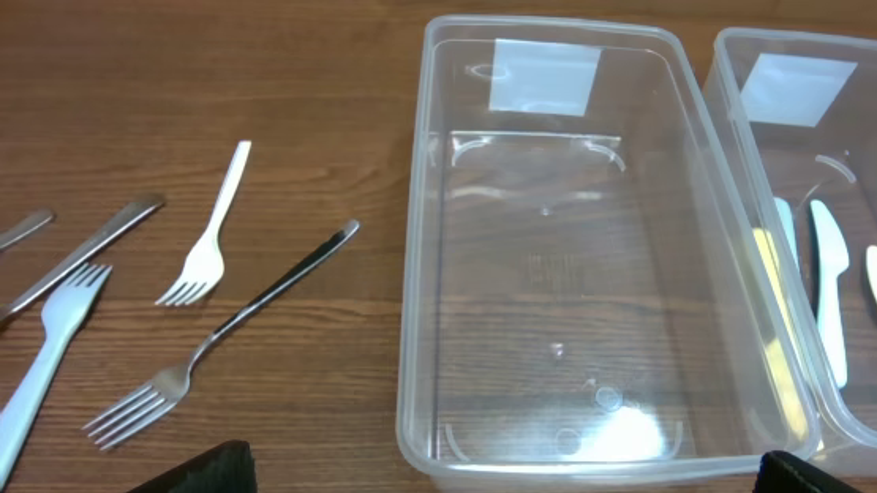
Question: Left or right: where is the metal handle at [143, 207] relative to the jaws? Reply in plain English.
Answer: Pretty sure it's left.

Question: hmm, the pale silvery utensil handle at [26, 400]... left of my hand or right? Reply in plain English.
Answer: Left.

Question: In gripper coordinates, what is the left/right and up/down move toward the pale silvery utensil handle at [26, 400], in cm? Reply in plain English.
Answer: It's 27.3 cm to the left and 11.4 cm down.

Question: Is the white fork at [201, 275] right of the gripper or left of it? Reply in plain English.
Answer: That's left.

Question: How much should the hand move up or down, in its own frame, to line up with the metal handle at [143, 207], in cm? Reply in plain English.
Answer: In the gripper frame, the vertical correction needed to align with the metal handle at [143, 207] is 4.0 cm down.

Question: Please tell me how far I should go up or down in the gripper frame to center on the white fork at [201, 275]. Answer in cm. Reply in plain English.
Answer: For the arm to point straight at the white fork at [201, 275], its up/down shift in the gripper's own frame is 7.3 cm down.

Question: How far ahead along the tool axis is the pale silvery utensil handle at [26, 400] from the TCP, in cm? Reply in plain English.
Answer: About 15.9 cm, forward only.

